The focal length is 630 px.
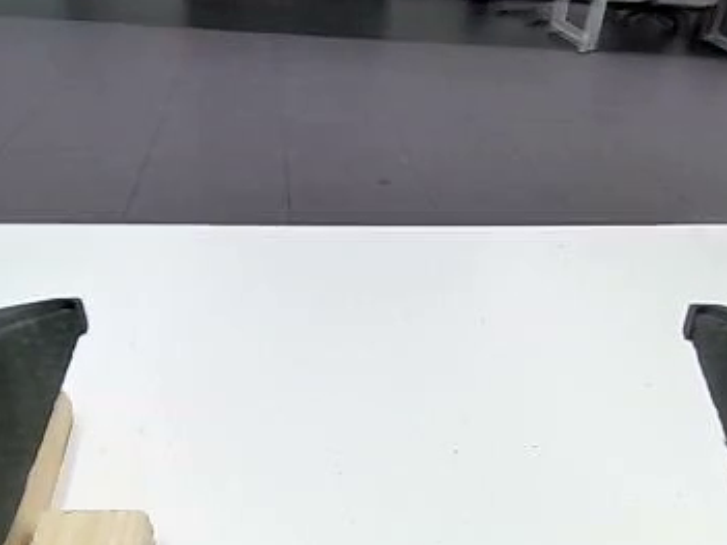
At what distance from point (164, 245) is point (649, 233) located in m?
0.34

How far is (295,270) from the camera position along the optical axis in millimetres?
384

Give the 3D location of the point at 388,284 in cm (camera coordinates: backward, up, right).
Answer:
(-37.7, -0.8, 1.5)

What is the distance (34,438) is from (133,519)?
14.2cm

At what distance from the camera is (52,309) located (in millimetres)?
93

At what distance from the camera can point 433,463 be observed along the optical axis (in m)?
0.26

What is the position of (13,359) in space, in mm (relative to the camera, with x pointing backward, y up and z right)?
(-82, -11, -44)

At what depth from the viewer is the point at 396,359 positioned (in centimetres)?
31.9

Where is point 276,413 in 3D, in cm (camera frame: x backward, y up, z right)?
(-28.1, -6.3, -3.9)

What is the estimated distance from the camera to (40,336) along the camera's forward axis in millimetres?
89

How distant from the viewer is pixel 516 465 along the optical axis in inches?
10.46

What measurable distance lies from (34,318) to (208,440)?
0.19 m

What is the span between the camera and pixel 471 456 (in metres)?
0.27

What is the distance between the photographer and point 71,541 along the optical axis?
0.21 metres

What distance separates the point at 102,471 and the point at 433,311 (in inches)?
7.29

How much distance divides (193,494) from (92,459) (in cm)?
4.6

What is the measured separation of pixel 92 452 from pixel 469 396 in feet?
0.54

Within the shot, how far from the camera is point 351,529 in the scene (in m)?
0.23
